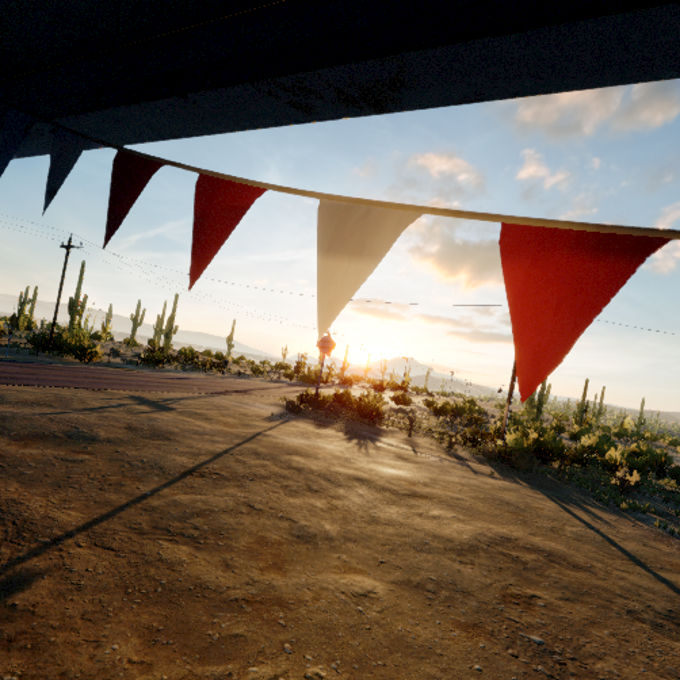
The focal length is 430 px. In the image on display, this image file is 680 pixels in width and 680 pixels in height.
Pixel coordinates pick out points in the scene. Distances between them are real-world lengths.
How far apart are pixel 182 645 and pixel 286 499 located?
17.0 ft

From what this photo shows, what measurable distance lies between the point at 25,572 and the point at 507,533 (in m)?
9.45

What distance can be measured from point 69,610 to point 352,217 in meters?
5.56

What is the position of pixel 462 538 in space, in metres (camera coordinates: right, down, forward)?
(2.61, 4.27, 9.02)

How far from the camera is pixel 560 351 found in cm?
88

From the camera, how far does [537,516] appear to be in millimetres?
12205

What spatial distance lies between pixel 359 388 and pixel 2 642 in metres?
72.8

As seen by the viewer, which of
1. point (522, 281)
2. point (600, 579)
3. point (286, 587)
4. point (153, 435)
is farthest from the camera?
point (153, 435)

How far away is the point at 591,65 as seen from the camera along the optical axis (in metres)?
1.18

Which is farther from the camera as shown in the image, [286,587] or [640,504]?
[640,504]

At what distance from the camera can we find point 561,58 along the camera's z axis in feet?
3.86

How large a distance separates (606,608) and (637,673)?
1.91m

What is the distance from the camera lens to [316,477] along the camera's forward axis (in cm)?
1157

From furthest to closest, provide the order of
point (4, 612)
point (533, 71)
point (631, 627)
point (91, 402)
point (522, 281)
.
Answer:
point (91, 402) → point (631, 627) → point (4, 612) → point (533, 71) → point (522, 281)

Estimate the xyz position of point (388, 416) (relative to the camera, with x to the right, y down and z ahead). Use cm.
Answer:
(354, 582, 3198)

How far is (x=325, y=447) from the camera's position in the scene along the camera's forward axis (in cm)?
1569

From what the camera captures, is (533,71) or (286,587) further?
(286,587)

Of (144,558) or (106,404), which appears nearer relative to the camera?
(144,558)

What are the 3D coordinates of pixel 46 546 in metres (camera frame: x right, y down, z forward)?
(-4.04, 2.85, 5.66)

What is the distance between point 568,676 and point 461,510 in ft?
20.7

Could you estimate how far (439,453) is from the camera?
2017cm

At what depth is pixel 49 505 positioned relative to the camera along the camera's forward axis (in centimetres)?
689

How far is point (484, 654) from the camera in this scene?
5.15 m
